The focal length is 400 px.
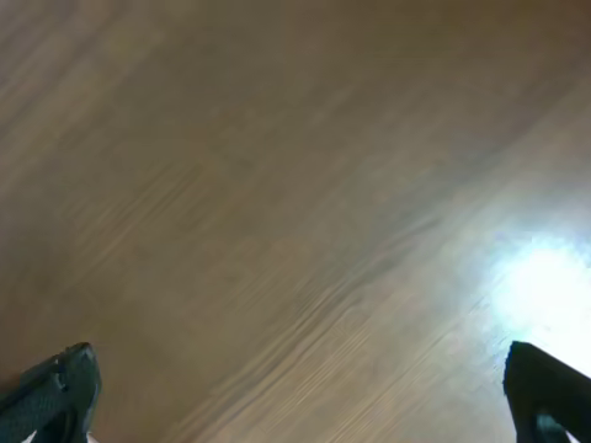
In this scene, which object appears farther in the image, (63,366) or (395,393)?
(395,393)

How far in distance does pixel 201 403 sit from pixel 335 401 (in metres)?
0.11

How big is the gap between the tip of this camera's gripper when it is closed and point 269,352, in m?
0.26

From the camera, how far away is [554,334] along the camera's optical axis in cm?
34.5

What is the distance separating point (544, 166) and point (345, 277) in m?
0.20

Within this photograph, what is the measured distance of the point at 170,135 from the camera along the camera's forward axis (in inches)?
13.11

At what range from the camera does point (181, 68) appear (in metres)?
0.33

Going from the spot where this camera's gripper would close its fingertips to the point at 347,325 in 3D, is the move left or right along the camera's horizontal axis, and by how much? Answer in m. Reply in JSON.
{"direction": "right", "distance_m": 0.045}

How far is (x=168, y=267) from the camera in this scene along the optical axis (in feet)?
1.10

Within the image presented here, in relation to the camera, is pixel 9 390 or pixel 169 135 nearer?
pixel 9 390

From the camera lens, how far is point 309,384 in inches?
13.37

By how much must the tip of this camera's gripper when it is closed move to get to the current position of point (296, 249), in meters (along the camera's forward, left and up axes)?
(0.243, -0.001, 0.011)

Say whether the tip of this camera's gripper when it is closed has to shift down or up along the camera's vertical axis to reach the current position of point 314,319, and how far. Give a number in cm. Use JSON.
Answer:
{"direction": "down", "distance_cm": 4.8}

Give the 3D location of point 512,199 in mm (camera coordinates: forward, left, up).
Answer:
(342, -186, 18)

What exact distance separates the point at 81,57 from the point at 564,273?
450mm

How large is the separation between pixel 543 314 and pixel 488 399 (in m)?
0.09

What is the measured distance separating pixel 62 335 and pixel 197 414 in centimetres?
13.2

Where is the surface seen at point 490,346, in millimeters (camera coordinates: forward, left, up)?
(344, -168, -108)

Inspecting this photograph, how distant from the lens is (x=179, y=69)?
33.2 cm

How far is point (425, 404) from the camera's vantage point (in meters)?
0.34

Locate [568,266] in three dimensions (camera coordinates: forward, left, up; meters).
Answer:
(0.344, -0.235, -0.039)

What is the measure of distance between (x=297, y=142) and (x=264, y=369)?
0.638 feet

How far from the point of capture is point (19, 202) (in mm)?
330

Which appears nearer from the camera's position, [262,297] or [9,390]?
[9,390]

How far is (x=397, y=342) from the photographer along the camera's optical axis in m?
0.34
